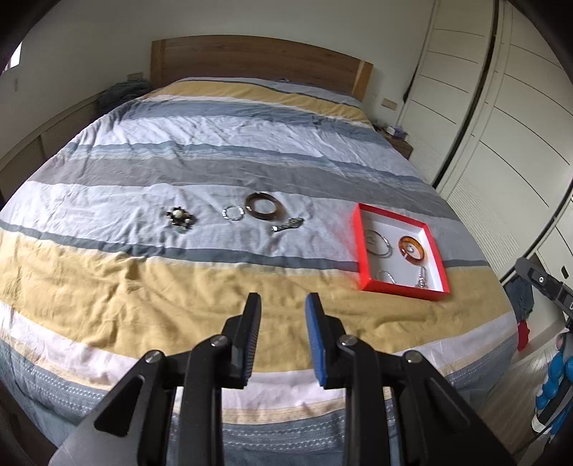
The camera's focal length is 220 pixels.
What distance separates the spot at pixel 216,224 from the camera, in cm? 39.5
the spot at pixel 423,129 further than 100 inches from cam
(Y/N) N
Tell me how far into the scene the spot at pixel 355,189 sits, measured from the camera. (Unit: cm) 58.5
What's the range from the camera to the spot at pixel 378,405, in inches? 1.7
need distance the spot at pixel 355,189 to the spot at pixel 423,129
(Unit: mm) 1580
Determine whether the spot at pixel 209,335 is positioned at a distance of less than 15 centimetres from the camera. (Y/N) N
